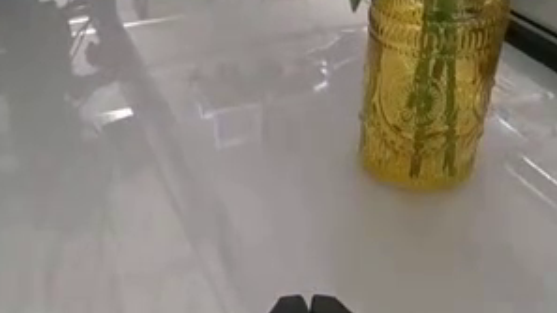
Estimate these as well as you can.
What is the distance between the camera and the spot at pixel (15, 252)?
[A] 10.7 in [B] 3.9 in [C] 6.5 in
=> [A] 10.7 in
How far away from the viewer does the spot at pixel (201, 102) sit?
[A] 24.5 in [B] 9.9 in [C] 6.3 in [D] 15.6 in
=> [D] 15.6 in
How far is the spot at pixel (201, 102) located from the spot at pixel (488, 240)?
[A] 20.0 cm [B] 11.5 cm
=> [A] 20.0 cm
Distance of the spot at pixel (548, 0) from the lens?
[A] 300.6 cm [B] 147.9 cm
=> [A] 300.6 cm
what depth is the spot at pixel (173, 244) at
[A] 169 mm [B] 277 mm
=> [B] 277 mm
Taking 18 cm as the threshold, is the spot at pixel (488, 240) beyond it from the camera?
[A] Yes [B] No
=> [A] Yes
